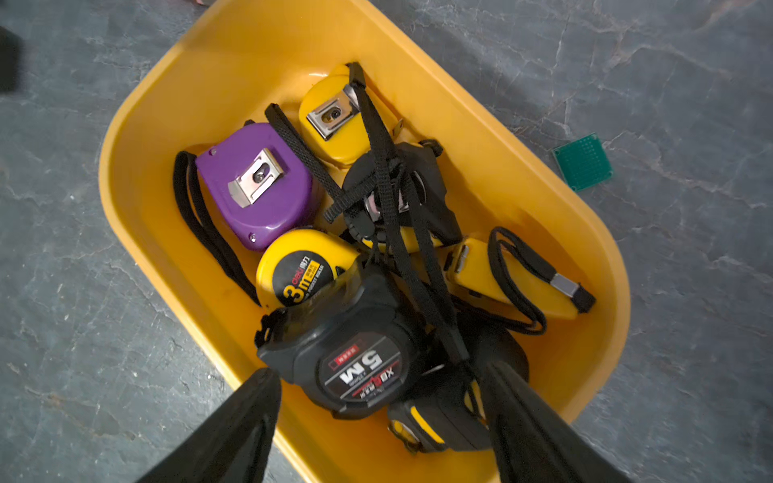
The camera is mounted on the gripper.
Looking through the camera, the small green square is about 18.0cm away.
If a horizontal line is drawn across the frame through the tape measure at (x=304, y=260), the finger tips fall below it.
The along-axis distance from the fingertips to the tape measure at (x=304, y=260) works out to 7.2cm.
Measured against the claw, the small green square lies right.
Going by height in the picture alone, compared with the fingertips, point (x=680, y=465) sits lower.
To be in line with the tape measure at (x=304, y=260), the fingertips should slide 4.6cm left.
